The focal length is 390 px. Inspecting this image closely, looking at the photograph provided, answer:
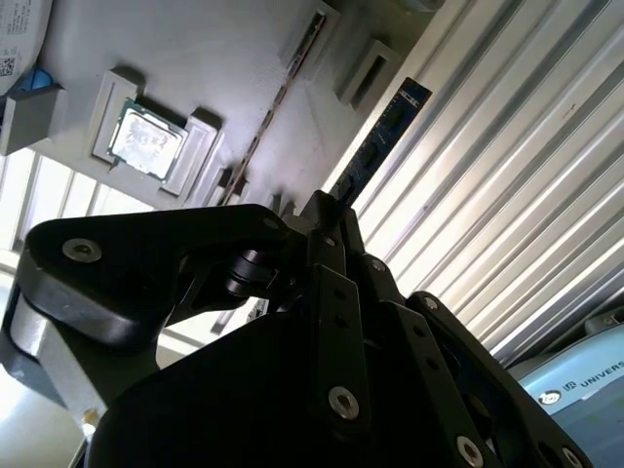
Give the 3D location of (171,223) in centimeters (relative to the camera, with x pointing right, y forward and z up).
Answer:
(-3.3, 9.0, 0.2)

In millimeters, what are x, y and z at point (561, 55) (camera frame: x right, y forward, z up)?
(142, 216, 101)

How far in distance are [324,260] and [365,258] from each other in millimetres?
22

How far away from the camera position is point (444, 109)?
0.231 m

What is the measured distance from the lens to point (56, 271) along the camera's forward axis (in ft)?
0.215

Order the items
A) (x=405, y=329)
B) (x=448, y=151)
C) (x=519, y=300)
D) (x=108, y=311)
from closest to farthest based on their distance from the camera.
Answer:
(x=108, y=311)
(x=405, y=329)
(x=448, y=151)
(x=519, y=300)

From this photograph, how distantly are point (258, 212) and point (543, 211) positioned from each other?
233mm

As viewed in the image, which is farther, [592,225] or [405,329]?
[592,225]

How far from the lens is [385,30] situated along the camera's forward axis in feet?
0.668

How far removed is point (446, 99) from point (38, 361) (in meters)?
0.229

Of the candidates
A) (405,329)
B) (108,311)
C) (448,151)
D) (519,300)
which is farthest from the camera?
(519,300)

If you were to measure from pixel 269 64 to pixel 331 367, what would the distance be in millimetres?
186

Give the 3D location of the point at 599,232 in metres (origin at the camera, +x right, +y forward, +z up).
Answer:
(0.208, 0.276, 0.000)

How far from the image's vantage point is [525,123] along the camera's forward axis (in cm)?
23.5

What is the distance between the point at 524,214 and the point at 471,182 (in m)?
0.049

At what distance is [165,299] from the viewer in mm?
72

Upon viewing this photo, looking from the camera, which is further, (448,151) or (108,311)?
(448,151)

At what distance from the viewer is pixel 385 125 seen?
136 millimetres

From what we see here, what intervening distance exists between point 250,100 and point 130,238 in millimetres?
160

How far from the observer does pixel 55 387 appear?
0.229ft

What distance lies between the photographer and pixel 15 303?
0.073 metres

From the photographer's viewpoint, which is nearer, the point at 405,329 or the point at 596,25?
the point at 405,329

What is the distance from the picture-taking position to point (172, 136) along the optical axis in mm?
219
